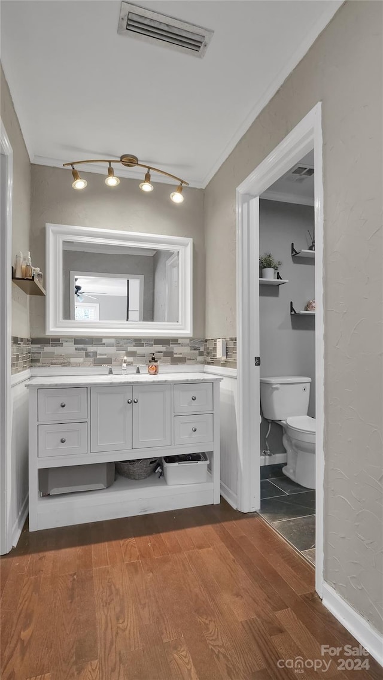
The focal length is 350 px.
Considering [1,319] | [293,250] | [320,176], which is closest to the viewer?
[320,176]

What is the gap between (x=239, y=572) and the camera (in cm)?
164

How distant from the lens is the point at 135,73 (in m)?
1.79

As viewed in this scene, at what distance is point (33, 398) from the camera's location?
6.55 ft

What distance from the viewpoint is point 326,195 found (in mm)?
1443

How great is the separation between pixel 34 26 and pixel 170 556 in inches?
99.2

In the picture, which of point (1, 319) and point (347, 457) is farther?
point (1, 319)

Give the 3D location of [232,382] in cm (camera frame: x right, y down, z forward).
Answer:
(27, 28, 236)

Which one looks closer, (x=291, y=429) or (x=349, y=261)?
(x=349, y=261)

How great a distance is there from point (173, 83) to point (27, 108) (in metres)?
0.87

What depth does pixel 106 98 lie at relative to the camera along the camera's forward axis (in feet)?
6.46

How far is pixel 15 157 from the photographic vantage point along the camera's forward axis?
6.70ft

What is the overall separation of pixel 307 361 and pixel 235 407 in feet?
3.82

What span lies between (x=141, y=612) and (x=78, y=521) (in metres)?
0.83

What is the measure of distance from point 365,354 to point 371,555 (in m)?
0.68

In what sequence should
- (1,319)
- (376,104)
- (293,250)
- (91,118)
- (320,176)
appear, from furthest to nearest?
(293,250)
(91,118)
(1,319)
(320,176)
(376,104)

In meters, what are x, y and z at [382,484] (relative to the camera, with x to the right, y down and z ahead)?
(0.63, 0.47, 1.16)

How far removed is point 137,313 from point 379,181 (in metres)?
1.94

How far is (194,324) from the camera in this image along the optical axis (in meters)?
2.93

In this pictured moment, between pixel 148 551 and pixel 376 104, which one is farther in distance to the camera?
pixel 148 551

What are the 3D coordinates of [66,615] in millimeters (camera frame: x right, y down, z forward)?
(-488, 1073, 1378)

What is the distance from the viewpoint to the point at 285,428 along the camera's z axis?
2.76m

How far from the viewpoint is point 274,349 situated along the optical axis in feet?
10.1
